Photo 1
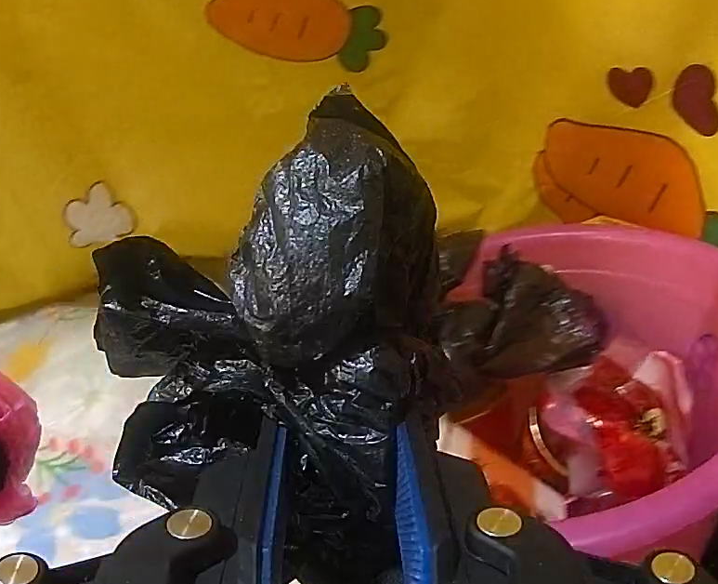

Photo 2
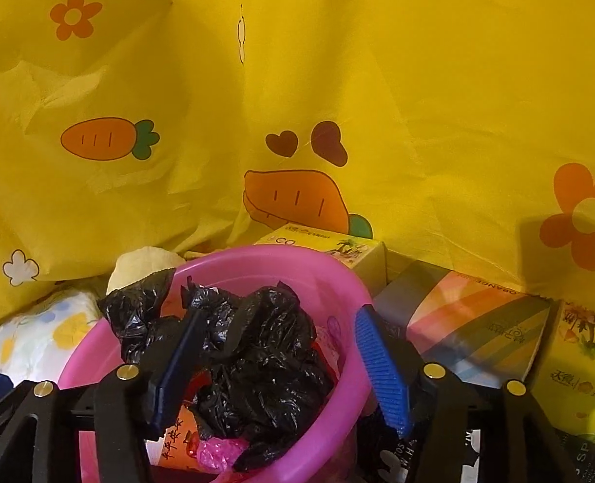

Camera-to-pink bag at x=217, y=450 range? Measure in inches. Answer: The depth at the pink bag at x=217, y=450 is 5.8 inches.
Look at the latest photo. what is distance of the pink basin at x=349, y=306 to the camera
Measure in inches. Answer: From the look of it, the pink basin at x=349, y=306 is 6.8 inches from the camera.
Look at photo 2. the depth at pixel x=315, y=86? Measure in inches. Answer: The distance from the camera to pixel x=315, y=86 comes out to 9.9 inches.
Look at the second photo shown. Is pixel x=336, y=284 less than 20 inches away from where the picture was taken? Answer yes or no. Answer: yes
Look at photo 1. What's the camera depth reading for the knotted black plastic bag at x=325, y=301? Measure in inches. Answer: From the look of it, the knotted black plastic bag at x=325, y=301 is 4.2 inches from the camera.
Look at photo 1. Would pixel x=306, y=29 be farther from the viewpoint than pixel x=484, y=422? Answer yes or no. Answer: yes
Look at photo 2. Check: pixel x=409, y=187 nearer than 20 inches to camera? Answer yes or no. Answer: yes
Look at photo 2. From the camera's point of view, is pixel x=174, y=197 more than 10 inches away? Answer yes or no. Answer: yes
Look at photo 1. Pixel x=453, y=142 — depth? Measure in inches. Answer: The camera is separated from pixel x=453, y=142 by 22.3 inches.
